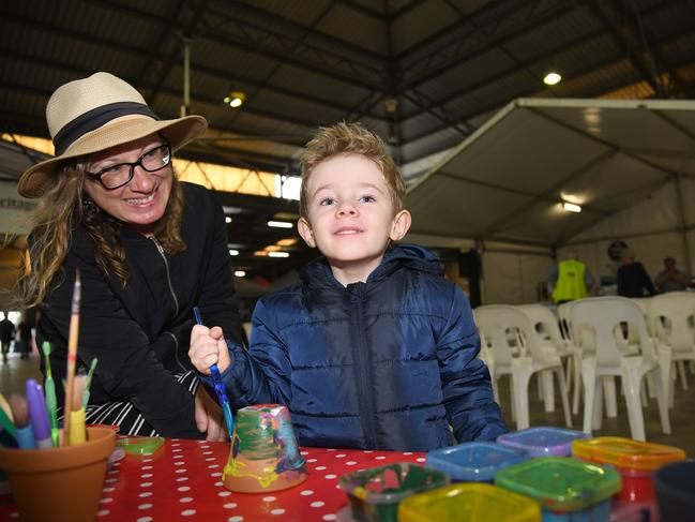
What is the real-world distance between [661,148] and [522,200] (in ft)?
7.59

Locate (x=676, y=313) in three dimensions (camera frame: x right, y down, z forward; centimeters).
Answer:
(257, 41, 407)

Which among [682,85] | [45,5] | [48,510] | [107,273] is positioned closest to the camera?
[48,510]

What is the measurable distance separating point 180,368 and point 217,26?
30.7ft

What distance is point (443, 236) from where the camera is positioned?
9.58 m

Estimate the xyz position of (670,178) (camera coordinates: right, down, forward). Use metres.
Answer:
(7.06, -1.80, 11.38)

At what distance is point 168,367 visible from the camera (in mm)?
1666

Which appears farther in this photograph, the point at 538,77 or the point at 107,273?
the point at 538,77

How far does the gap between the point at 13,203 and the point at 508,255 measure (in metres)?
10.1

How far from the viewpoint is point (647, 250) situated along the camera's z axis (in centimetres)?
1218

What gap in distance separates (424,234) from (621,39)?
548cm

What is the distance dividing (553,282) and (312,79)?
7119 mm

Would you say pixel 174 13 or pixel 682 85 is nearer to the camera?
pixel 174 13

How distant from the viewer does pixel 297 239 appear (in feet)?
64.5

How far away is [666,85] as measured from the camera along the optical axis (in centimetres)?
1179

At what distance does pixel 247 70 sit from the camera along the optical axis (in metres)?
11.3

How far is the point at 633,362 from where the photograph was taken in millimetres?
3482

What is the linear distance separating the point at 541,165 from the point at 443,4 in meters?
4.24

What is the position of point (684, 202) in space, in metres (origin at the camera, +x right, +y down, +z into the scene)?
(7.32, -1.28, 11.31)

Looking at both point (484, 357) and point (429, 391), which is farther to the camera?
point (484, 357)

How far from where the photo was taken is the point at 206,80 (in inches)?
438

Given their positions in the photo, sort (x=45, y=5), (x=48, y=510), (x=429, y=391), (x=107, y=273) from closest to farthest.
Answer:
(x=48, y=510), (x=429, y=391), (x=107, y=273), (x=45, y=5)

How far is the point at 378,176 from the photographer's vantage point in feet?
4.62
